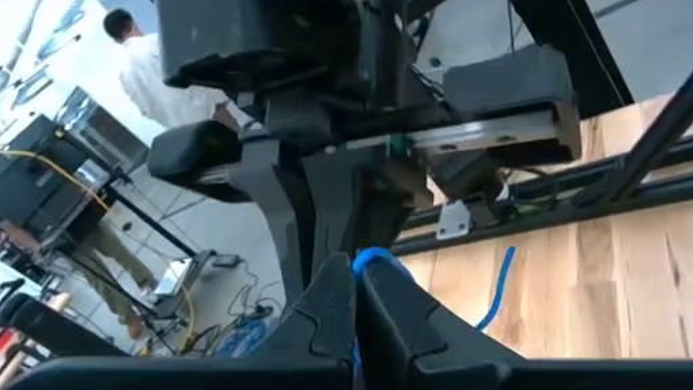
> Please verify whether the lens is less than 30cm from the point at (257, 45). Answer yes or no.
yes
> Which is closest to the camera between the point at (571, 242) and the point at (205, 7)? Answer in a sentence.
The point at (205, 7) is in front.
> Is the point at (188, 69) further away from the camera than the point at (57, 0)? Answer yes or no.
no
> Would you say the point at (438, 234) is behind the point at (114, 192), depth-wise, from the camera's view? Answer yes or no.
no
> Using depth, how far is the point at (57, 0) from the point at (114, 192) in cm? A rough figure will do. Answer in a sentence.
The distance is about 221cm.
